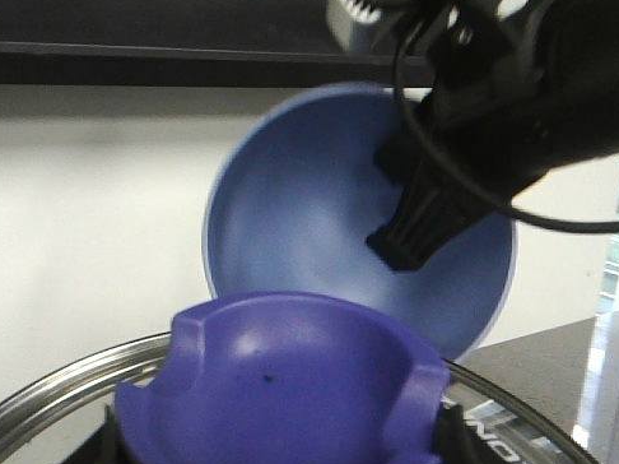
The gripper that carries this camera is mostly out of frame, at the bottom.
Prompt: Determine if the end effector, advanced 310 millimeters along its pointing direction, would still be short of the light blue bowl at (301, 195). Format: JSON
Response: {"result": false}

